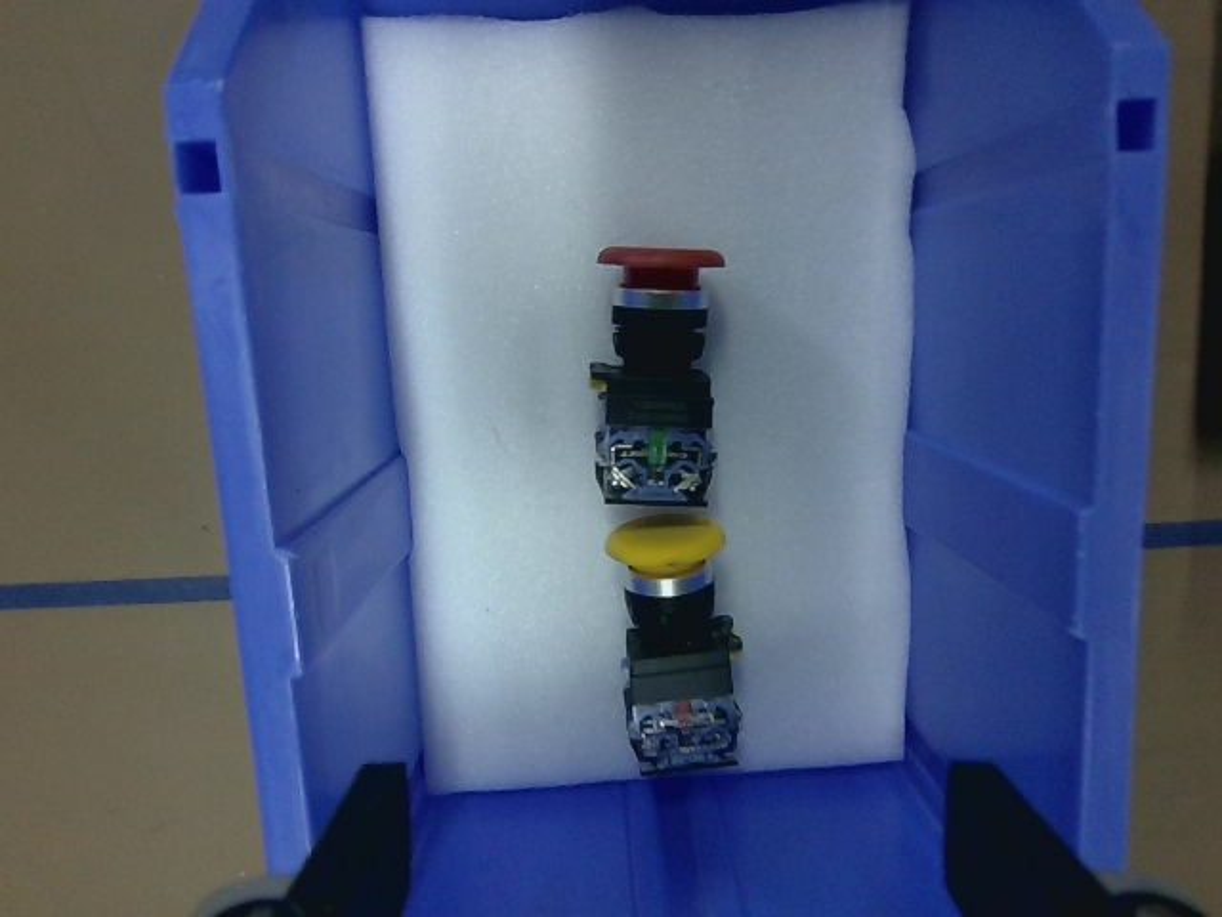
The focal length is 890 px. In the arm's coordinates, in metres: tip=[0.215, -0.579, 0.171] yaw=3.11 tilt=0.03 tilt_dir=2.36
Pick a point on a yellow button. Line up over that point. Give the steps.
Yellow button: at (659, 545)
Going straight down, the gripper lands at: (650, 596)
Error right in the picture ≈ 0.002 m
Error up in the picture ≈ 0.016 m
Picture right, in the arm's axes = (cos(yaw), sin(yaw)) = (cos(3.11), sin(3.11)) = (-1.000, 0.032)
Picture up, in the arm's axes = (-sin(yaw), cos(yaw)) = (-0.032, -1.000)
Move = error right · picture right + error up · picture up = 0.002 · (-1.000, 0.032) + 0.016 · (-0.032, -1.000) = (-0.003, -0.016) m
Target = tip + move = (0.215, -0.579) + (-0.003, -0.016) = (0.212, -0.595) m
Distance to move = √((-0.003)² + (-0.016)²) = 0.016 m
Lined up before moving (within 0.02 m)? 0.016 < 0.02, so yes
